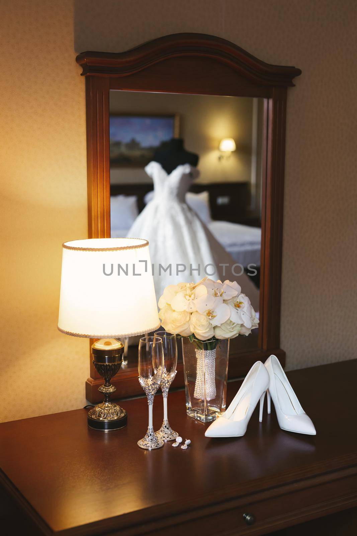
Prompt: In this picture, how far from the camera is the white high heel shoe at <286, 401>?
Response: 1.926 m

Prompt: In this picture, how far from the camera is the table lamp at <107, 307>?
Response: 1.818 m

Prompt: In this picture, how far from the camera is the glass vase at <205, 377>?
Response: 1.950 m

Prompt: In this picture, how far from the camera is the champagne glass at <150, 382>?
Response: 1.818 m

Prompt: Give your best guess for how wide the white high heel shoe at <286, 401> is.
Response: 0.073 m

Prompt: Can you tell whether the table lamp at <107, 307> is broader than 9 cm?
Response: yes

